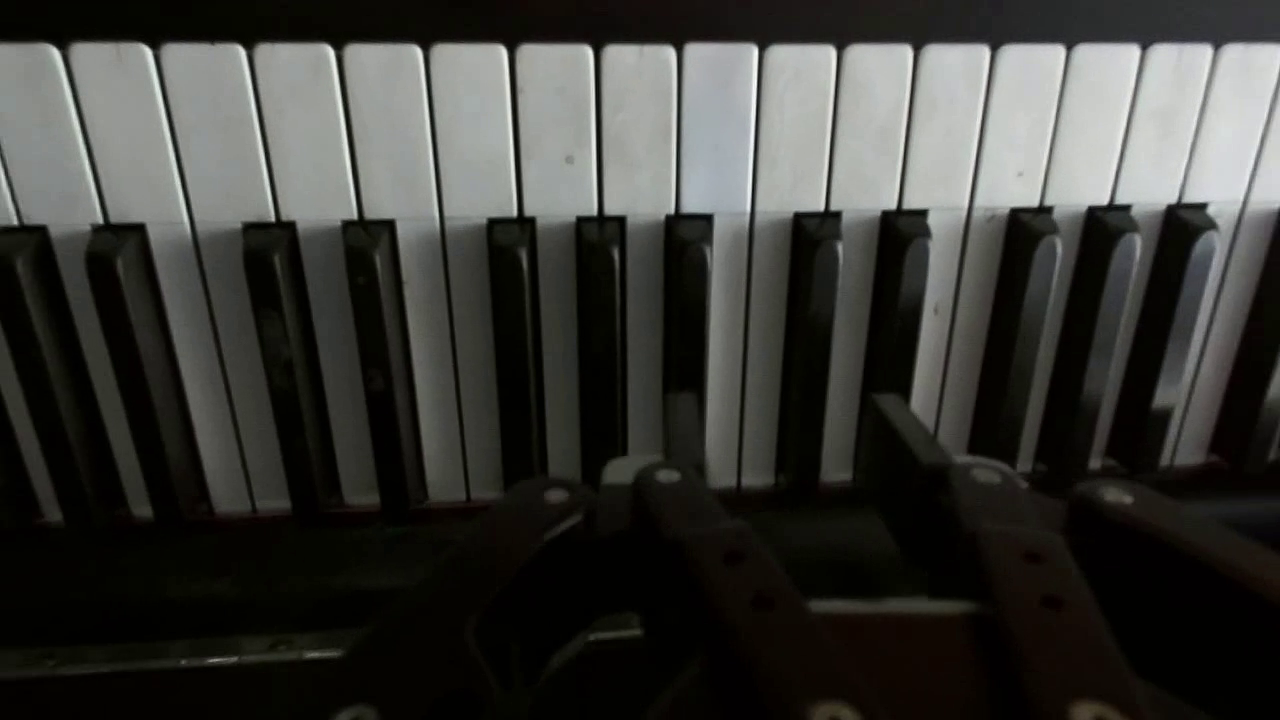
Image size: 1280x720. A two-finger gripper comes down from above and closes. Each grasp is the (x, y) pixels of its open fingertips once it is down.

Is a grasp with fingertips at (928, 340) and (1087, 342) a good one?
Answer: No

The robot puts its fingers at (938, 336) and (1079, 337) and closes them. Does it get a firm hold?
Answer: No

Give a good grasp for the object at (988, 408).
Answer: [[962, 352], [1048, 359]]

